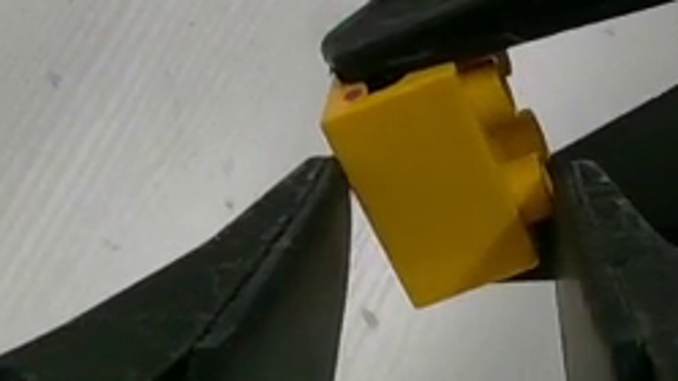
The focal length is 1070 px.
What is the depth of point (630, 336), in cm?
8.4
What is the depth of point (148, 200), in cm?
31.5
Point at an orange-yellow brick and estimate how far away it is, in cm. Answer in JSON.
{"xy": [439, 153], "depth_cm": 14.3}
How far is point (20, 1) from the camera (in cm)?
30.4
